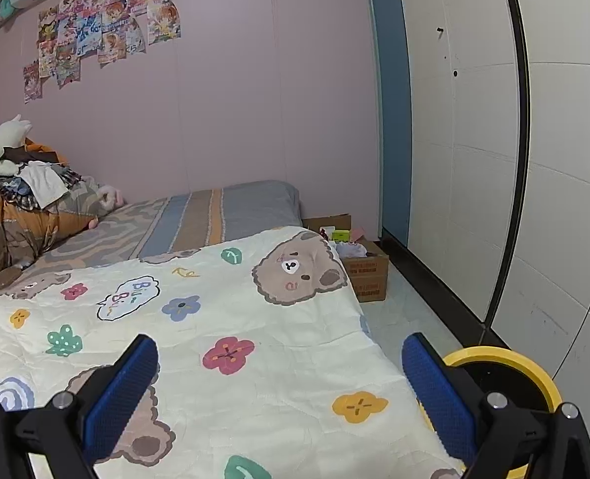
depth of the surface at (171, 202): 62.5 in.
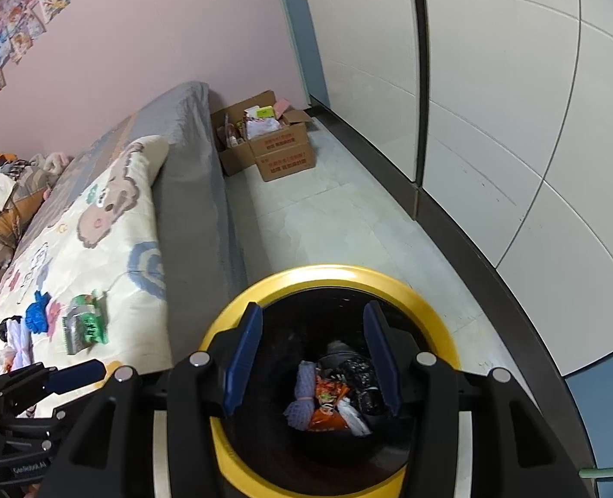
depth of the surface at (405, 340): 3.5 in.
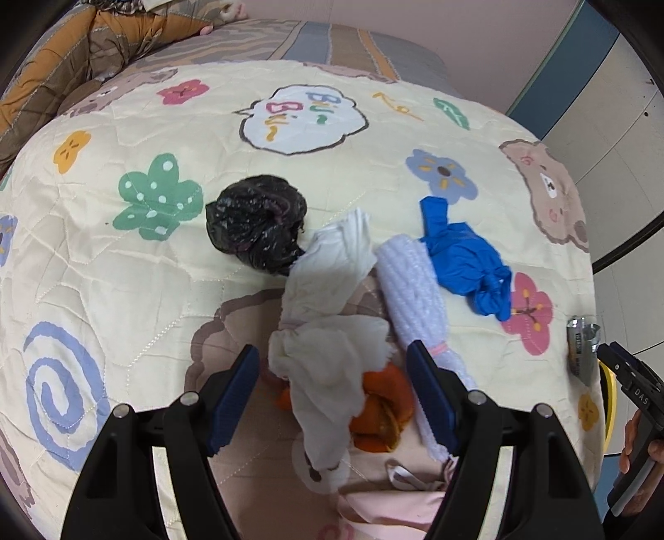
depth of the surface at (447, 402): 2.8 in.
